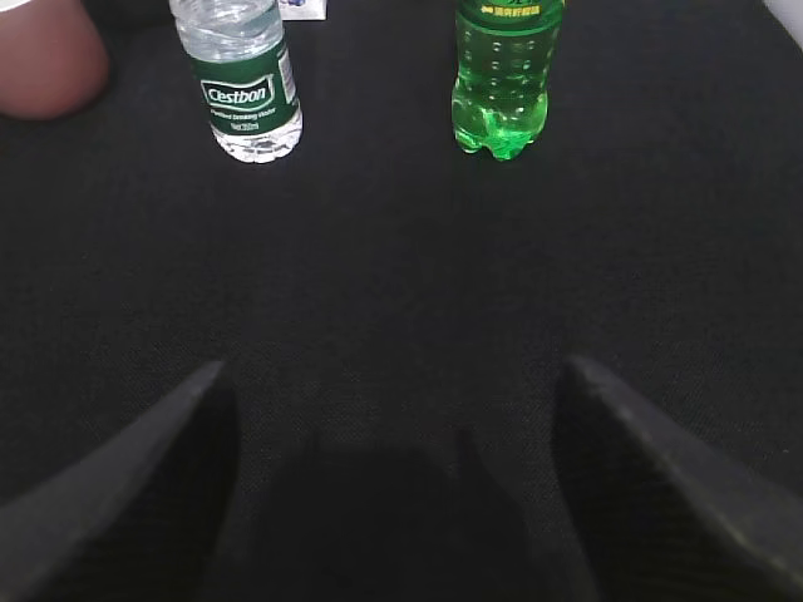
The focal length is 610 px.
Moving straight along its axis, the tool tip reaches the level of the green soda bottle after 0.245 m.
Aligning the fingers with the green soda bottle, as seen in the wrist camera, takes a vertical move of 0.054 m up.
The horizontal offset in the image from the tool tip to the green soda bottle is 0.061 m right.
